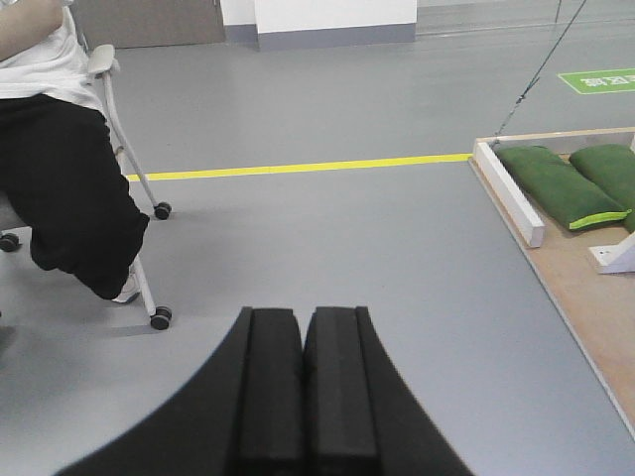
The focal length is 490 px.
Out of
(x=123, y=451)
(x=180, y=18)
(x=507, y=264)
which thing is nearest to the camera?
(x=123, y=451)

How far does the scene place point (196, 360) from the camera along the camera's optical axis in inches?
48.13

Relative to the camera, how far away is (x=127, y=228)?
101.3 centimetres

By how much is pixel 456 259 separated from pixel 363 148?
0.753m

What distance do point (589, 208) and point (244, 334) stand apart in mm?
1578

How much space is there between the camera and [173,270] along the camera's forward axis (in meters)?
1.503

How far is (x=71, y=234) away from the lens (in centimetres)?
96.1

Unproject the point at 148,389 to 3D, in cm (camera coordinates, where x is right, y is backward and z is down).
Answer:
(-36.6, -116.4, 40.2)

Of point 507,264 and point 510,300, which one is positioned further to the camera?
point 507,264

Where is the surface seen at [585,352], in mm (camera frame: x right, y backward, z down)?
(648, -1150, 312)

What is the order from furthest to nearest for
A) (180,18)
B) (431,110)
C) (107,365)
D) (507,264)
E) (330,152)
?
(180,18)
(431,110)
(330,152)
(507,264)
(107,365)

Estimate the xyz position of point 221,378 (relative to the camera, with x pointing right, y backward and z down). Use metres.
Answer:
(-0.017, -0.102, 0.033)

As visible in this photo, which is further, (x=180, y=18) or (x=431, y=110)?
(x=180, y=18)

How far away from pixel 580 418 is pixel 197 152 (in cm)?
165.1

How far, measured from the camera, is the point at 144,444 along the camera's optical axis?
3.21 inches

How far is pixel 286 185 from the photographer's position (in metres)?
1.847

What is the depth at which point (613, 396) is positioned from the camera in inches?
41.51

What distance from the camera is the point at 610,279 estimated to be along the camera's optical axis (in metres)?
1.322

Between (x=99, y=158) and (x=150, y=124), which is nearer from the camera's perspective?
(x=99, y=158)

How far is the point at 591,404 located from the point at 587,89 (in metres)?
1.819

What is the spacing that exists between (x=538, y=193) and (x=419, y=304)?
1.948 ft

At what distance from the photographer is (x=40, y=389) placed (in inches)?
46.79

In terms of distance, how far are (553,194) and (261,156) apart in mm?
1096
